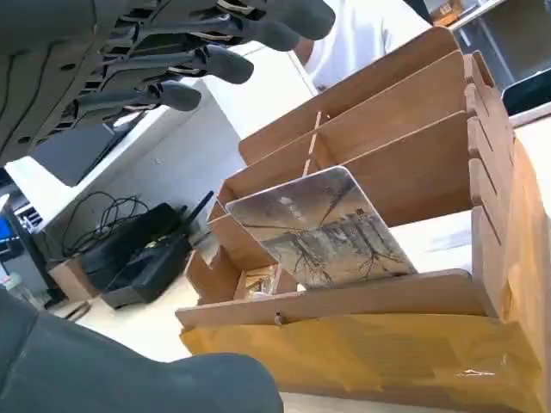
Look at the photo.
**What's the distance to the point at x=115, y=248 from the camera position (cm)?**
About 72.1 cm.

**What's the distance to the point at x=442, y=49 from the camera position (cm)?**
About 23.2 cm.

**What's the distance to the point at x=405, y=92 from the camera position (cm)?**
About 23.4 cm.

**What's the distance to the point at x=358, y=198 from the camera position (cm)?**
About 12.7 cm.

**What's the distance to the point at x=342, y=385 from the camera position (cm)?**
About 19.7 cm.

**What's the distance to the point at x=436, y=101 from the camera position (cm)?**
About 23.0 cm.

